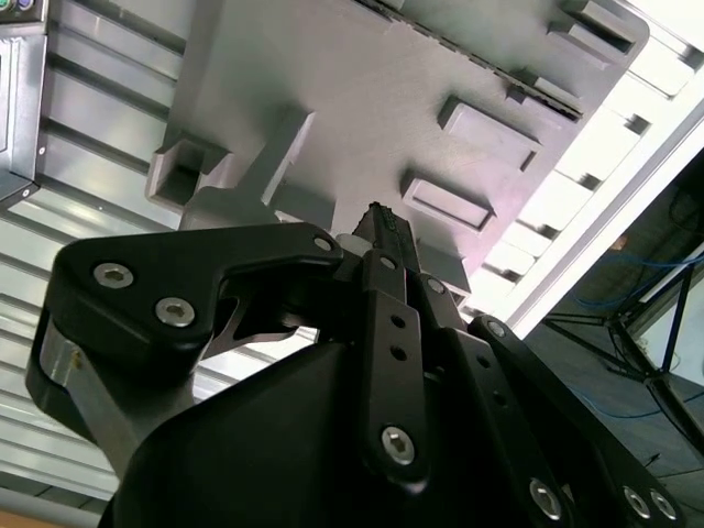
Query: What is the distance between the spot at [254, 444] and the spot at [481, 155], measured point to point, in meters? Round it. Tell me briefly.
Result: The straight-line distance between the spot at [254, 444] and the spot at [481, 155] is 0.23 m.
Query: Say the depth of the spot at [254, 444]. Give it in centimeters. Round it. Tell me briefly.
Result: Seen from the camera, the spot at [254, 444] lies at a depth of 6 cm.
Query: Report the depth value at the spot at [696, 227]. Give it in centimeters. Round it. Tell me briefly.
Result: The spot at [696, 227] lies at roughly 116 cm from the camera.
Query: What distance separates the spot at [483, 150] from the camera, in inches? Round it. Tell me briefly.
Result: The range from the camera to the spot at [483, 150] is 10 in.
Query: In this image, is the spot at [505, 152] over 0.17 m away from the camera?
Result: Yes
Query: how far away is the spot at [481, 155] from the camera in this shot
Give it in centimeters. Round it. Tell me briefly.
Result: The spot at [481, 155] lies at roughly 26 cm from the camera.
